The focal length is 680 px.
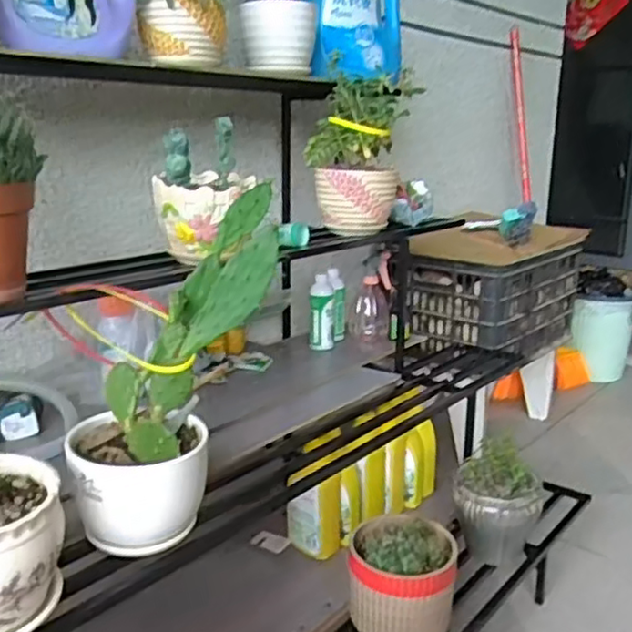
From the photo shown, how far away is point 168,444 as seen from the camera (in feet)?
2.175

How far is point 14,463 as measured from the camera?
0.611m

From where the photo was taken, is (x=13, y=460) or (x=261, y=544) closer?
(x=13, y=460)

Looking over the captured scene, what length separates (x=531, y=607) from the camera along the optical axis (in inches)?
43.57

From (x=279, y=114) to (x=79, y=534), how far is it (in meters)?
0.865

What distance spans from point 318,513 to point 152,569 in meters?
0.382

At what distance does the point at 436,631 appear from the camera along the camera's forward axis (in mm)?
810

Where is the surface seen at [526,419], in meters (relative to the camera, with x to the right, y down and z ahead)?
(0.540, 0.265, 1.735)

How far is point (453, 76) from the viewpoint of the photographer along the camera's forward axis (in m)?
1.716

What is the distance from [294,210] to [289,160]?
99mm

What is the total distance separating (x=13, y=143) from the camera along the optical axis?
2.075 ft

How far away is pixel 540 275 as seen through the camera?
4.865 feet

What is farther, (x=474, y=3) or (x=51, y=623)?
(x=474, y=3)

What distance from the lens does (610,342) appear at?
6.299 feet

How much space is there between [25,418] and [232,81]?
624 mm

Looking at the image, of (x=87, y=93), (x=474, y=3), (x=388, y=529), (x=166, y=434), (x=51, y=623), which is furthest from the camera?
(x=474, y=3)

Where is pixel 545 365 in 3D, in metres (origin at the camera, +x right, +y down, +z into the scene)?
(0.586, 0.127, 1.733)

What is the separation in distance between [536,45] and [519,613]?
154.6 cm

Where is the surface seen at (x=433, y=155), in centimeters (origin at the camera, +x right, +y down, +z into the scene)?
(30.9, -42.1, 177.5)

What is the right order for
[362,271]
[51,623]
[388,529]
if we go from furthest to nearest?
[362,271]
[388,529]
[51,623]

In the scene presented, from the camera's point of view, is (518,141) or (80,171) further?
(518,141)

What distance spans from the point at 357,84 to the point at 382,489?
0.657 metres

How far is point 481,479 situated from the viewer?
1.048m
